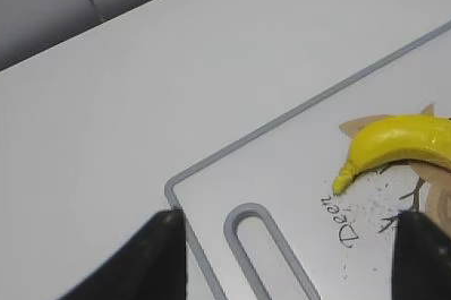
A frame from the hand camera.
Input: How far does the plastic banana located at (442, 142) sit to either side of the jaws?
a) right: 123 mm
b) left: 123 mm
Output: a
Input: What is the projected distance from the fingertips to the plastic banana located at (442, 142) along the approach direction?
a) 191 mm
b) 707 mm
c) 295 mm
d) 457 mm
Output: c
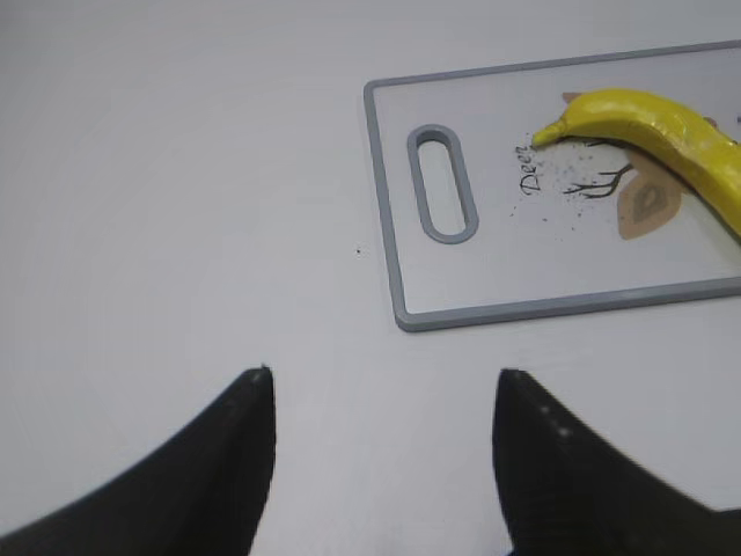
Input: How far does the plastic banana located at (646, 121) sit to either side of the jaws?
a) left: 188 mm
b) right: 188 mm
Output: b
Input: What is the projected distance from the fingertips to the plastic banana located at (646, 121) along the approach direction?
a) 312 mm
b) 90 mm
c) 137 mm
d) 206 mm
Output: a
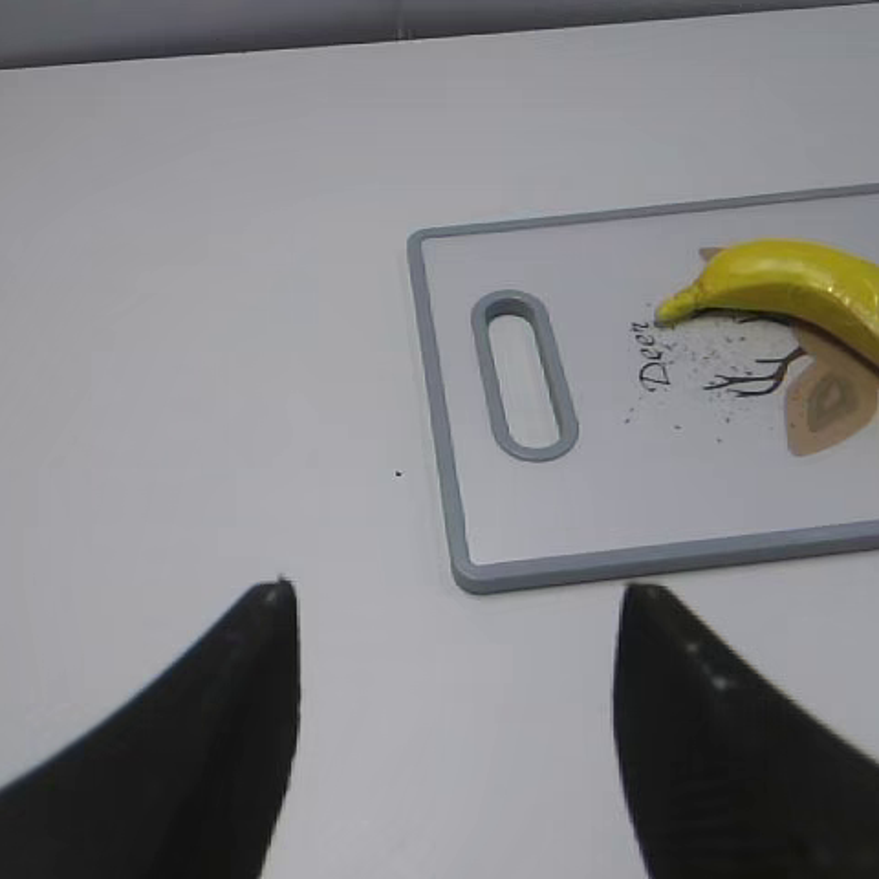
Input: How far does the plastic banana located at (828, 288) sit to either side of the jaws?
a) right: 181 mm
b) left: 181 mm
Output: a
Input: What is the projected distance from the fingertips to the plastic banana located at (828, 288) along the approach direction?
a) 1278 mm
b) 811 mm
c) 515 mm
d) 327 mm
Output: d
